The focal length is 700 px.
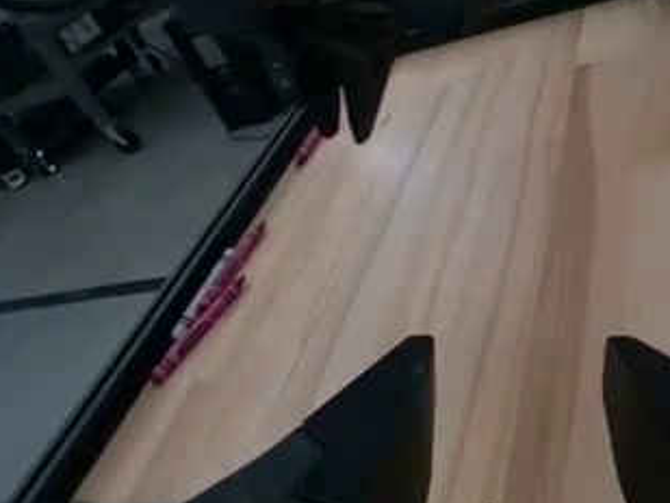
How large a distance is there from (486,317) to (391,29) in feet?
0.498

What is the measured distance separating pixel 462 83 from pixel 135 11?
3.860 m

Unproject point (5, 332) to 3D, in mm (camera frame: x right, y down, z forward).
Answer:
(-1137, 287, 2726)

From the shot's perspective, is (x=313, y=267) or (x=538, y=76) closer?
(x=313, y=267)

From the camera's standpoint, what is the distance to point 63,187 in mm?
3730

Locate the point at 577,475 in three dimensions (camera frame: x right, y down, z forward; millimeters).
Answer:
(96, 89, 266)

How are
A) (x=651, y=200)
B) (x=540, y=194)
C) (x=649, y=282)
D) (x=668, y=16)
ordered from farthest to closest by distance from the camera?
(x=668, y=16), (x=540, y=194), (x=651, y=200), (x=649, y=282)

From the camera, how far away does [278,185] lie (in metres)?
0.603

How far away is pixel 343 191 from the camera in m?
0.541

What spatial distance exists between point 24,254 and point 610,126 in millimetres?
3158

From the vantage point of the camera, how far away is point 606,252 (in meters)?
0.355

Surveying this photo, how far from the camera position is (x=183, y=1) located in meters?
0.307

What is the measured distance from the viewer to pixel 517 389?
315mm

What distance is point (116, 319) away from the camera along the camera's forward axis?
7.965ft

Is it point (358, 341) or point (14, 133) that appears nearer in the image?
point (358, 341)

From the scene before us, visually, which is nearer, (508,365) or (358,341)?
(508,365)

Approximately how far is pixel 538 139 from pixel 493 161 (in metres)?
0.036

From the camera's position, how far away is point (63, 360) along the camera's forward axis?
2.374 m

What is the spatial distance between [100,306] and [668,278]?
7.987 ft

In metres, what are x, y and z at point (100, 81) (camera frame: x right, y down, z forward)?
(-1.267, -0.946, 4.189)

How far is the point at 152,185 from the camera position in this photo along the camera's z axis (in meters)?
3.244

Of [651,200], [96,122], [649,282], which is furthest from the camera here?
[96,122]

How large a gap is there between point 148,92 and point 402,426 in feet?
15.051
